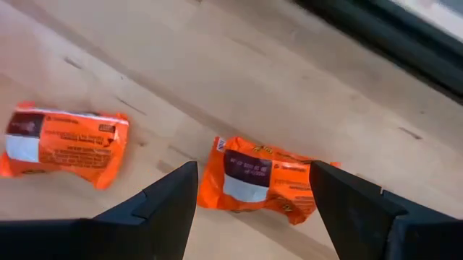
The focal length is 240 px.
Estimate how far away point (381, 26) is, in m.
0.135
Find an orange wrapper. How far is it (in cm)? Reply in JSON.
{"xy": [256, 174], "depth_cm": 13.0}
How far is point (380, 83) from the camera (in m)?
0.147
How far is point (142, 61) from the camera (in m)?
0.157
